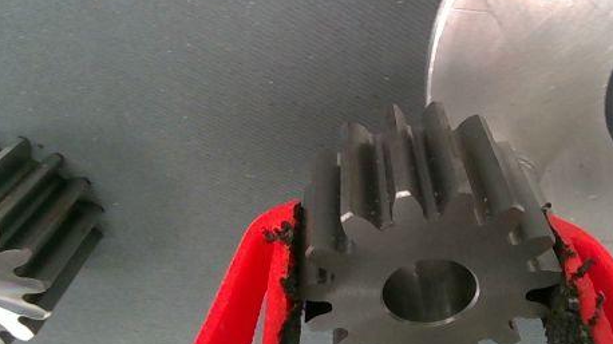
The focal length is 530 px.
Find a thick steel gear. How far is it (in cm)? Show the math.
Pixel: (428, 234)
Edge pixels: (304, 258), (544, 215)
Apparent size = sqrt((544 - 304)^2 + (258 - 215)^2) = 244 px
Actual size: about 3.7 cm
Distance from the camera = focal length * actual size / apparent size = 530 * 3.7 / 244 = 8.0 cm
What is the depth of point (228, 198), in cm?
15.1
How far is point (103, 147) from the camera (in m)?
0.143
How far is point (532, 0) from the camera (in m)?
0.119
